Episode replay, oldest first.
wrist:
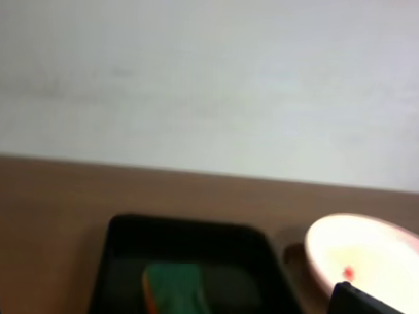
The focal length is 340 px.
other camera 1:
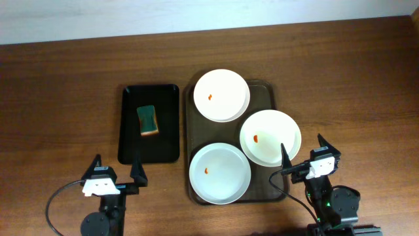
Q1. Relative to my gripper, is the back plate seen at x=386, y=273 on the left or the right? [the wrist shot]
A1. right

